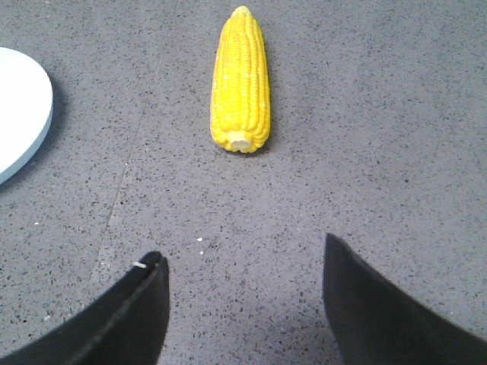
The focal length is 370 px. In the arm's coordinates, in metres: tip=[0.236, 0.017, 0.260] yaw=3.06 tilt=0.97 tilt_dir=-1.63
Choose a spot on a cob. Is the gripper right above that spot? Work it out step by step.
Cob: pixel (240, 94)
Going straight down, the gripper lands at: (257, 360)
Gap right in the image: about -0.007 m
Gap up in the image: about 0.190 m
Image right, in the arm's axes = (cos(yaw), sin(yaw)) = (cos(3.06), sin(3.06)) = (-0.997, 0.082)
Image up, in the arm's axes = (-sin(yaw), cos(yaw)) = (-0.082, -0.997)
Move = gap right * image right + gap up * image up = -0.007 * (-0.997, 0.082) + 0.190 * (-0.082, -0.997) = (-0.009, -0.190) m
Target = tip + move = (0.236, 0.017) + (-0.009, -0.190) = (0.227, -0.173) m
Length of the move = sqrt((-0.009)^2 + (-0.190)^2) = 0.190 m
Lined up (within 0.02 m)? 0.190 >= 0.02, so no
